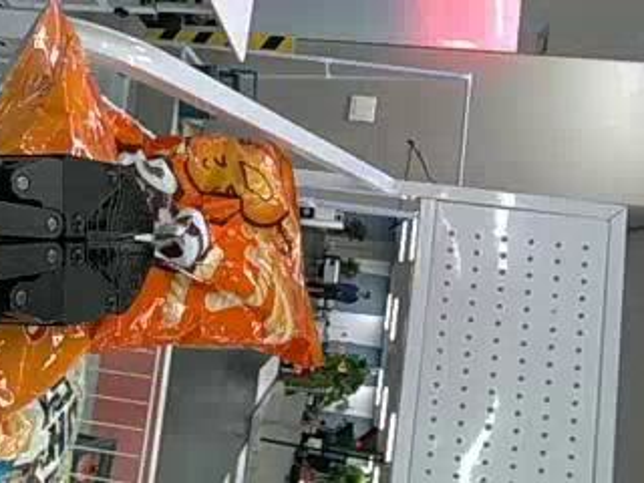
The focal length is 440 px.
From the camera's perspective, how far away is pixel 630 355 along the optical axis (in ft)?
7.537

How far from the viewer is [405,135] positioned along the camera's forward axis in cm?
208.9

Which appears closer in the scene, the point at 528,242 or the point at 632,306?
the point at 528,242

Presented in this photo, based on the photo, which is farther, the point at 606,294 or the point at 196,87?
the point at 606,294

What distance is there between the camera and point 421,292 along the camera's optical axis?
1.401 feet

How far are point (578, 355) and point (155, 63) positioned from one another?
0.428m

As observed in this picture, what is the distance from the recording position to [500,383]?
1.366 ft

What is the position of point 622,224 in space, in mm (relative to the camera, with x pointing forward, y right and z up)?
(429, 288, 16)

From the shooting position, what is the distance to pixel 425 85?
2.086 m

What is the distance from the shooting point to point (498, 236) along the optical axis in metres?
0.431

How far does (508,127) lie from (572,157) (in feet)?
1.026

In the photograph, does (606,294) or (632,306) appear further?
(632,306)

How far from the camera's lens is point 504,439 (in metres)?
0.412

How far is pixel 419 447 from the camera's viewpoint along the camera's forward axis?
413 mm

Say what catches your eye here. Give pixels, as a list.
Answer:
- orange snack bag (262,266)

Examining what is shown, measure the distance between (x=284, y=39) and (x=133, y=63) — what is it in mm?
2214

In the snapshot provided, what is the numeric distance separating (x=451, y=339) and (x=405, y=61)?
79.00 inches

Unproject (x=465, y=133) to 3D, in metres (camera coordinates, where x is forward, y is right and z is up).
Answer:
(2.050, 0.664, 0.499)
